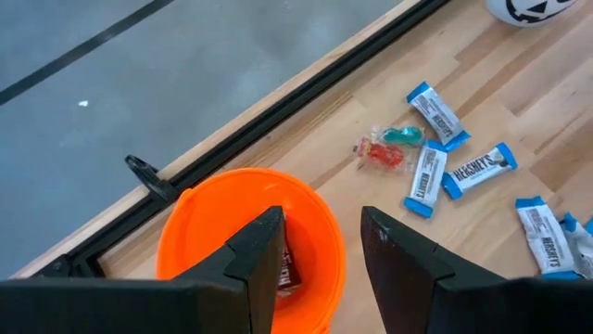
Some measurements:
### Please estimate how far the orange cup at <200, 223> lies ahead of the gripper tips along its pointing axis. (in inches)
The orange cup at <200, 223> is 5.5 in ahead.

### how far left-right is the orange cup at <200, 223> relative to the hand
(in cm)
Around 9.9 cm to the left.

